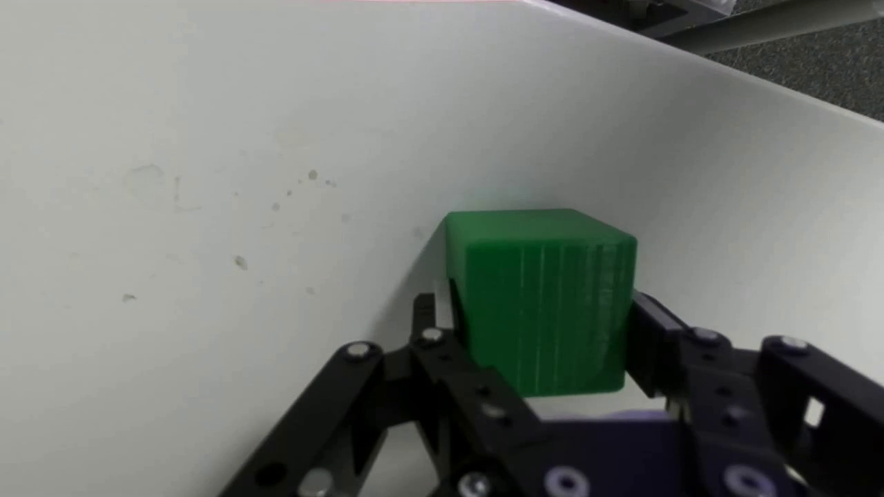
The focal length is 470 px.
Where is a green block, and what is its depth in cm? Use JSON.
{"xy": [541, 263], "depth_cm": 13.9}
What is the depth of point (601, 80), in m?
0.175
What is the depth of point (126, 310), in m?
0.170
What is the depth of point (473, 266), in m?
0.138
